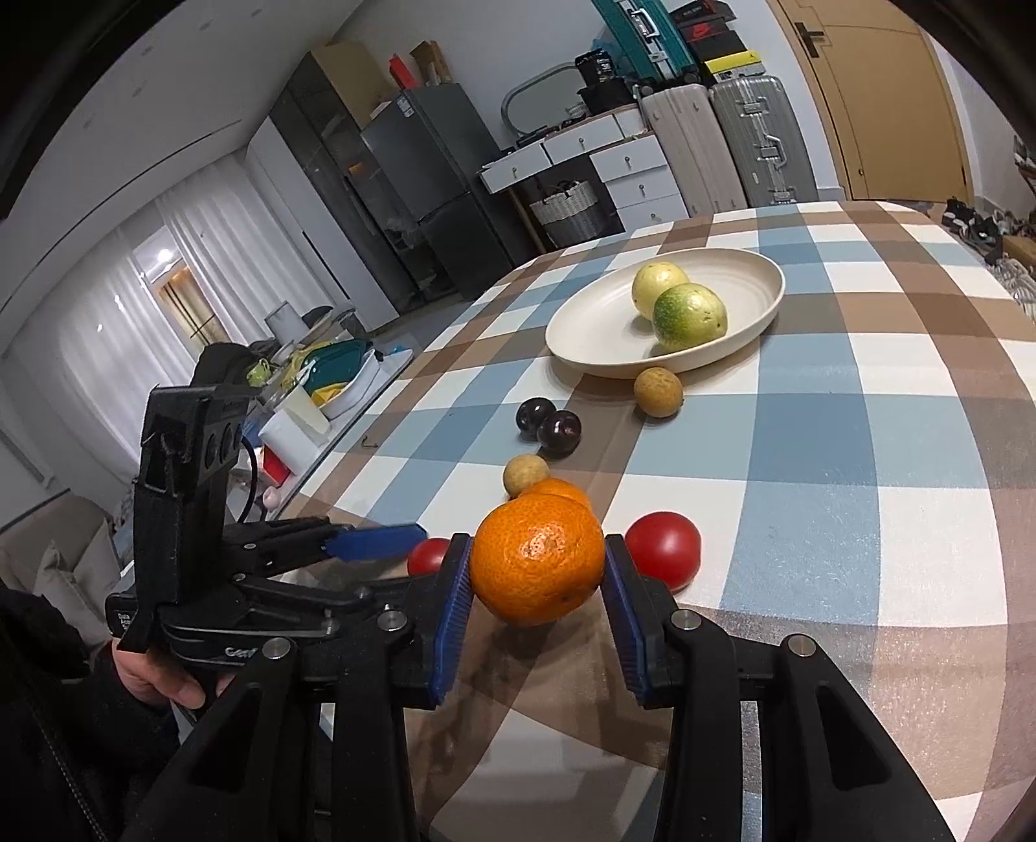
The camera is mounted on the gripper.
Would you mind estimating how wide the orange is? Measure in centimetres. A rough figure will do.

approx. 4cm

